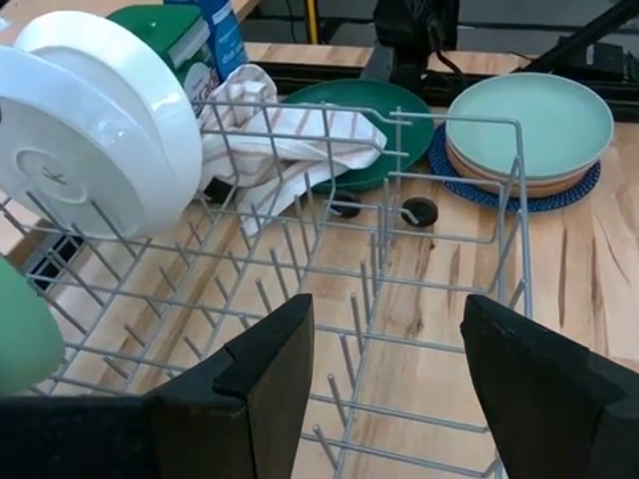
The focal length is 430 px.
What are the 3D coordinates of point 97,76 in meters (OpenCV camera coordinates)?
(-0.172, -0.127, 0.342)

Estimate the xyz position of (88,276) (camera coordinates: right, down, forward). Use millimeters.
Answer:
(-276, 44, 526)

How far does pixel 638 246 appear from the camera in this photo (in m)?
0.462

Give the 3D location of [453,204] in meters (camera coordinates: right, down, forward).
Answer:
(0.170, -0.044, 0.538)

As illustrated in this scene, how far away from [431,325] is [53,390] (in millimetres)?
386

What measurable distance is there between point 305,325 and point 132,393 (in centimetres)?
40.4

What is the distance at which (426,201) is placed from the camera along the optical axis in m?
0.506

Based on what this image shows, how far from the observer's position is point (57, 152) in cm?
34.7

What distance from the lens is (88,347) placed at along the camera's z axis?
450 mm

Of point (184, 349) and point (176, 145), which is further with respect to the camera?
point (184, 349)

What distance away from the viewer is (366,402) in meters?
0.394

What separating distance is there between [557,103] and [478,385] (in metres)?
0.575

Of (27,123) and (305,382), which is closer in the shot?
(305,382)

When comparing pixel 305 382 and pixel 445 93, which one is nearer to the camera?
pixel 305 382

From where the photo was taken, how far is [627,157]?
0.555m

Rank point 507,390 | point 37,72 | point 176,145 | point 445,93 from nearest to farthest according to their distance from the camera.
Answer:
point 507,390 < point 37,72 < point 176,145 < point 445,93

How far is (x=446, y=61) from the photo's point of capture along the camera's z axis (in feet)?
2.281

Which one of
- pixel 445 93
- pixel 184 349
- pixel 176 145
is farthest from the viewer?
pixel 445 93

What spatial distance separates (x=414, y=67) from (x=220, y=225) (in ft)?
1.267

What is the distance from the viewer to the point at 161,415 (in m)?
0.039

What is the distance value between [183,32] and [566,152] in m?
0.481

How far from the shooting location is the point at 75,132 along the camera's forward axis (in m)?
0.328

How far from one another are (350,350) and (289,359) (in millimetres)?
363
